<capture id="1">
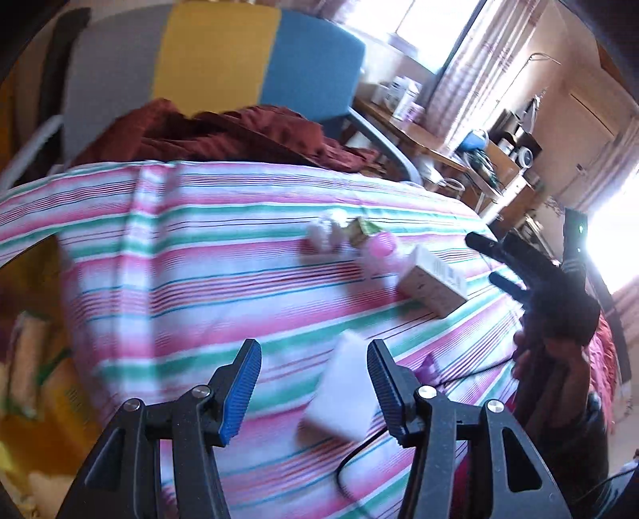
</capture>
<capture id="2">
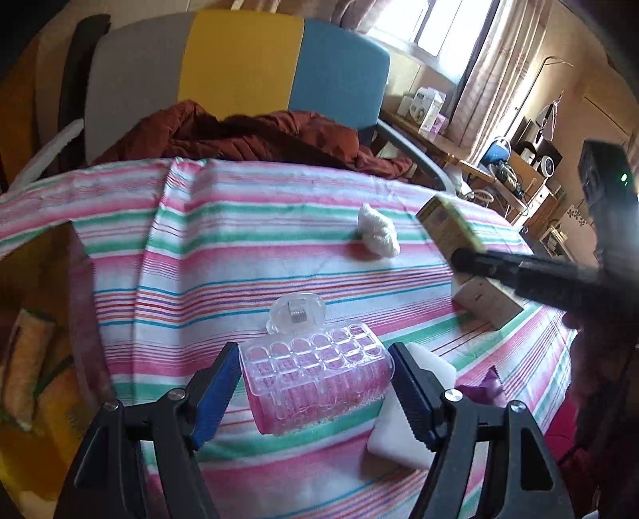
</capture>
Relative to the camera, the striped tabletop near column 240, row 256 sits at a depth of 21.5 cm.
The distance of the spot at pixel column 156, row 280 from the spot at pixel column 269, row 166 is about 24.1 cm.
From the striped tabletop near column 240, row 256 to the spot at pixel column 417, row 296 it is 19.1 cm.
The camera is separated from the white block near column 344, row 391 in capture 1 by 19.4 cm.
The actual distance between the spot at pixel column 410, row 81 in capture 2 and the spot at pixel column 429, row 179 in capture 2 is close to 84.0 cm.
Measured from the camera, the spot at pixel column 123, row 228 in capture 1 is 21.7 cm away.
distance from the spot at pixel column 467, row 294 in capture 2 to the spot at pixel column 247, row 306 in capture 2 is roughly 24.9 cm
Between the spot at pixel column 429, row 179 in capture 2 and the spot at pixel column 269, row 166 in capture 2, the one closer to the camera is the spot at pixel column 269, row 166 in capture 2.
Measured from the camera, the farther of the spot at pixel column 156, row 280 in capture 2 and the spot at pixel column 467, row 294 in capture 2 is the spot at pixel column 467, row 294 in capture 2.
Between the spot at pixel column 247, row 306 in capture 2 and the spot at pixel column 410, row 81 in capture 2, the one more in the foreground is the spot at pixel column 247, row 306 in capture 2.
